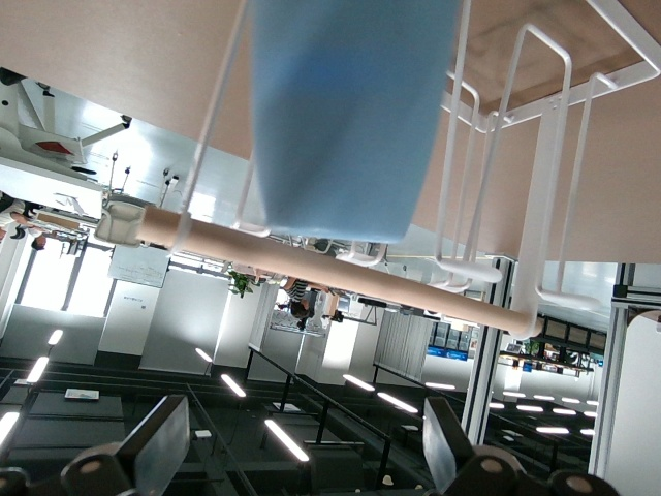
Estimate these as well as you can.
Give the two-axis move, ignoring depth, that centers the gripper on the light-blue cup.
Shift 16 millimetres right and 119 millimetres up.
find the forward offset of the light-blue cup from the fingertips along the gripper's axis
Something like 11 millimetres.
